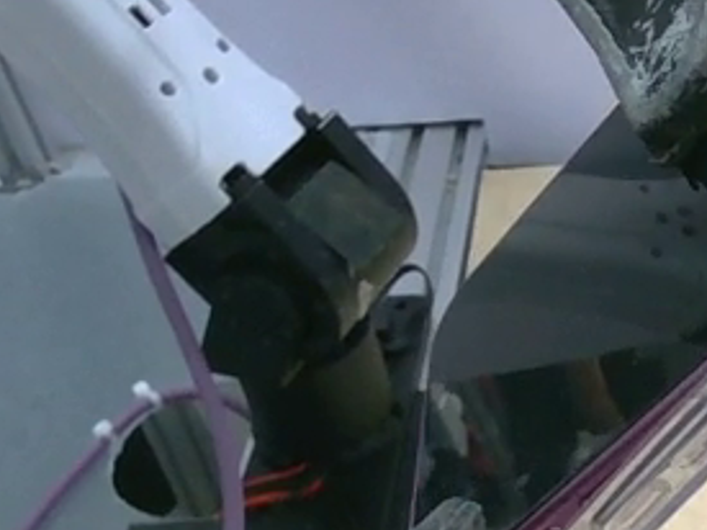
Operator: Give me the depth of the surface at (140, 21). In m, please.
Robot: ~0.441 metres.
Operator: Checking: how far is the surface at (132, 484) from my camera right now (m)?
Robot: ~0.542 metres.
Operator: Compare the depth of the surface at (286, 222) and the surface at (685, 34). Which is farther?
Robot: The surface at (286, 222).
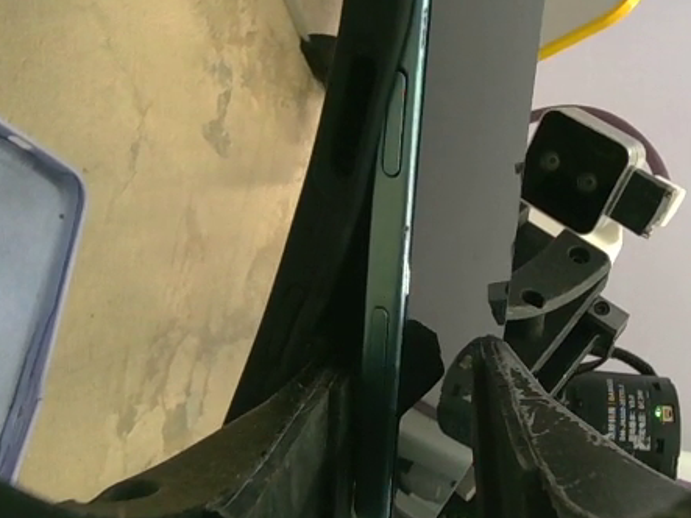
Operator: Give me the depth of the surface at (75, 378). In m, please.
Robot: ~0.310 metres.
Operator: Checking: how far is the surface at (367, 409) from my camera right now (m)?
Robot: ~0.125 metres.
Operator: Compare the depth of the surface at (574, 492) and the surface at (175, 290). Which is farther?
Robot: The surface at (175, 290).
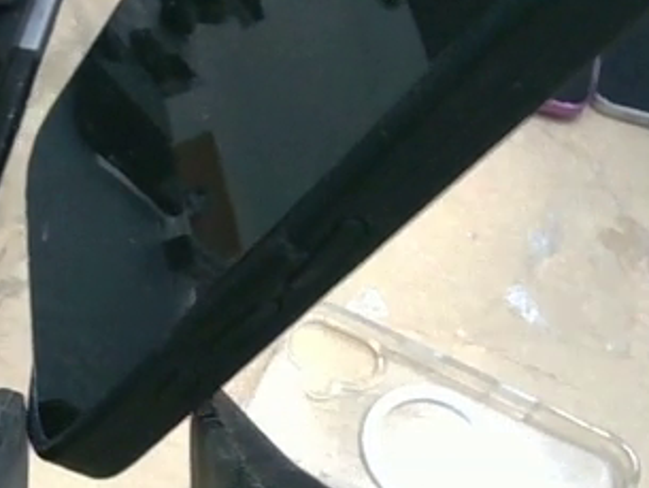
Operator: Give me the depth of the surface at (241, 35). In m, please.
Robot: ~0.120 metres.
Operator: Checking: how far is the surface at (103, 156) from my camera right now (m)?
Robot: ~0.143 metres.
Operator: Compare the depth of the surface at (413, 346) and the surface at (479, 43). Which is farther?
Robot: The surface at (413, 346).
